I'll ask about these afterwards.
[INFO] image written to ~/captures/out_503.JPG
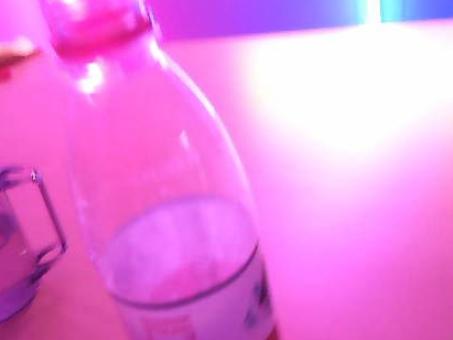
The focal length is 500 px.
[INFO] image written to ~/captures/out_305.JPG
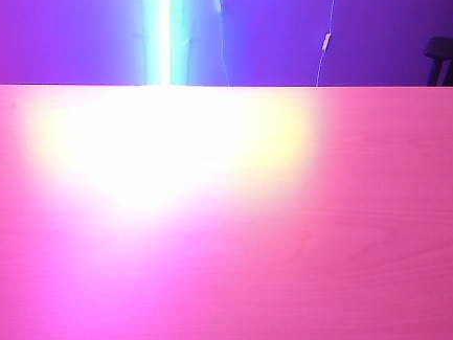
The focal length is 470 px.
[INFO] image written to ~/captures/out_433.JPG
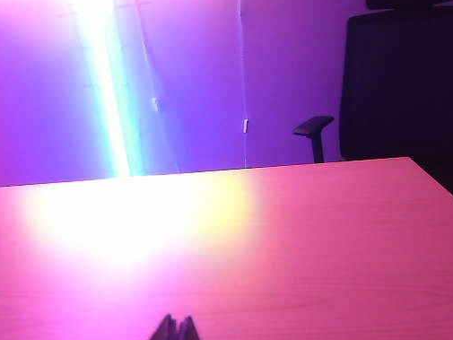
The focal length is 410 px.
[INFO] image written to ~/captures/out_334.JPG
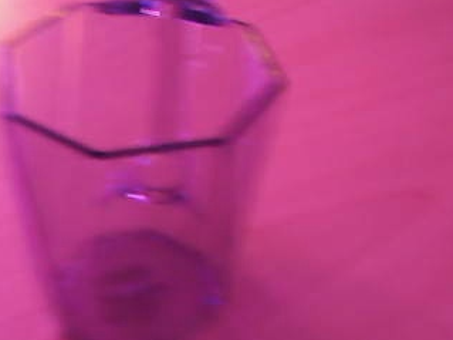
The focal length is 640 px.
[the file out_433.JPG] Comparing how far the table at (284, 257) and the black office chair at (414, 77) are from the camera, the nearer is the table.
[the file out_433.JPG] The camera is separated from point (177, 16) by 1.766 meters.
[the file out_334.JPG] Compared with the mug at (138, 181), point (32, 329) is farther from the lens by 0.071 meters.
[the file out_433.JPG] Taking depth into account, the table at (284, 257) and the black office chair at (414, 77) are 1.237 meters apart.
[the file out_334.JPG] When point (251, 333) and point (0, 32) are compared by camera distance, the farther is point (0, 32).
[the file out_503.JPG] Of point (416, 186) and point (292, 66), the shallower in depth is point (416, 186).
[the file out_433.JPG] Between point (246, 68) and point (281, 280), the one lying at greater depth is point (246, 68).
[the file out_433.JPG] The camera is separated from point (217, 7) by 1.741 meters.
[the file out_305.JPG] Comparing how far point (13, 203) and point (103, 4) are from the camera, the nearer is point (13, 203).
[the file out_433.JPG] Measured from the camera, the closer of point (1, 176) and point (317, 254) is point (317, 254).
